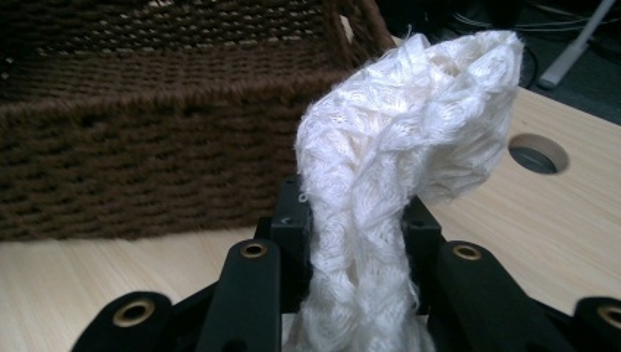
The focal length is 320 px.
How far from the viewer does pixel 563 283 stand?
0.210 meters

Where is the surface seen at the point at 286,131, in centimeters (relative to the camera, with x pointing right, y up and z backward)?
(-1.3, 2.4, -17.5)

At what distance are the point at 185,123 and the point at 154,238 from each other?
0.120m

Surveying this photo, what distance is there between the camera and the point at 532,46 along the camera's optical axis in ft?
5.268

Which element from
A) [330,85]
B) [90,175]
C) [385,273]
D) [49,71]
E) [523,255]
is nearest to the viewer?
[385,273]

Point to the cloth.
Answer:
(409, 110)

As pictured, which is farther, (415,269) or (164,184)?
(164,184)

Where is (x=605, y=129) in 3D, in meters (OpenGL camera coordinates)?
(0.277, 0.043, -0.296)

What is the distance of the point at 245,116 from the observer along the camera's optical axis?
0.165 meters

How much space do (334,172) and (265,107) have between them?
0.290 feet

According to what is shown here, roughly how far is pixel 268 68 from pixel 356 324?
0.334 metres

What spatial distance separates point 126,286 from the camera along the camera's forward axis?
0.716 ft

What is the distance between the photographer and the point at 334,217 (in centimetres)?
8.1

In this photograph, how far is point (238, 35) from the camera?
0.389 m

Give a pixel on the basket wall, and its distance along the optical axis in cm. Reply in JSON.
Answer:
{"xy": [147, 160], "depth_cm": 18.1}

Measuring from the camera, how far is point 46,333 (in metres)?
0.201

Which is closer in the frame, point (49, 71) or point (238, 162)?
point (238, 162)

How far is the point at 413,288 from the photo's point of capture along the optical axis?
74mm

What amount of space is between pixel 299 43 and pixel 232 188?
25.5 cm
